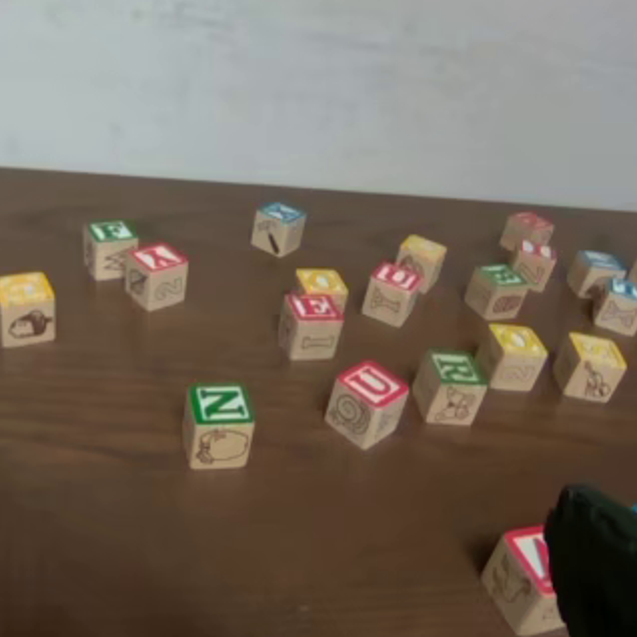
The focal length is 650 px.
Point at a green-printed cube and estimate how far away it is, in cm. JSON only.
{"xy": [219, 409], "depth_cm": 31.1}
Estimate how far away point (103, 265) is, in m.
0.441
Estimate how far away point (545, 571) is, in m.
0.260
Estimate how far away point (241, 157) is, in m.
0.618
